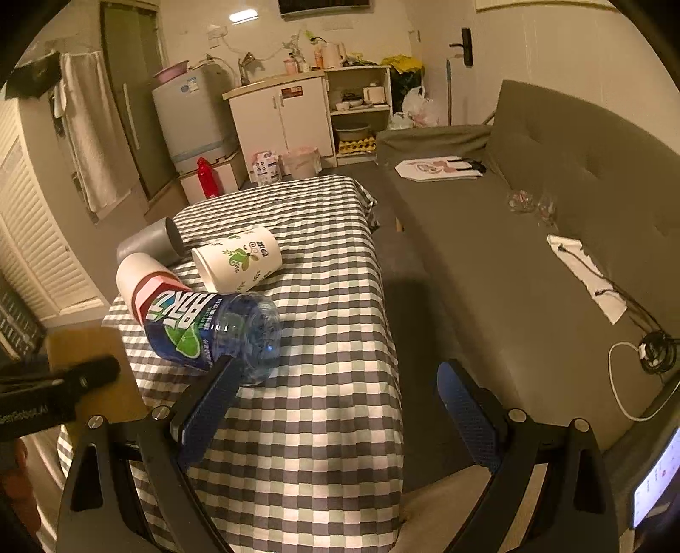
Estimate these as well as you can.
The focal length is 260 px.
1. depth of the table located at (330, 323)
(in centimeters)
22.8
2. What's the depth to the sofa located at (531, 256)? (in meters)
0.533
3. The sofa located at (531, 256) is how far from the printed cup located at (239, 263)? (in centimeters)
65.7
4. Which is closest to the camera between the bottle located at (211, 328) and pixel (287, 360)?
bottle located at (211, 328)
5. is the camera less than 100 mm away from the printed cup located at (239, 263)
No
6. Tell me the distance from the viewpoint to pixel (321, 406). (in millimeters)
174
